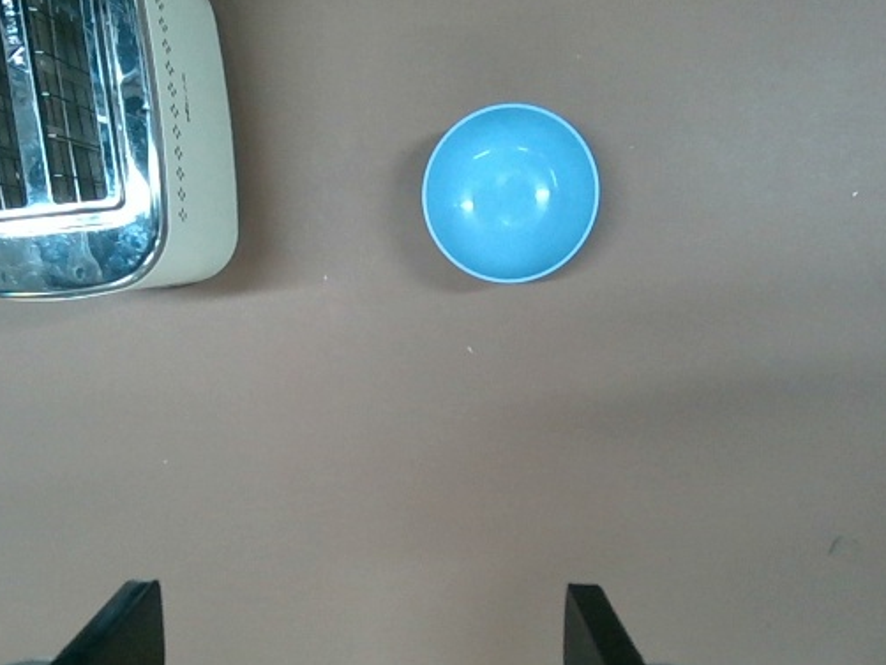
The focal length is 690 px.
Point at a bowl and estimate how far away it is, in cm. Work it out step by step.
Pixel: (512, 184)
Edge pixels: (422, 193), (599, 193)
Span in the image = 599 − 422 = 177 px
Physical span ≈ 13.8 cm
Depth = focal length × physical span ÷ span in the image = 690 × 13.8 ÷ 177 = 53.8 cm
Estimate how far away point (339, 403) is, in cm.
61.1
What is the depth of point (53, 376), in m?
0.622
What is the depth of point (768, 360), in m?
0.582
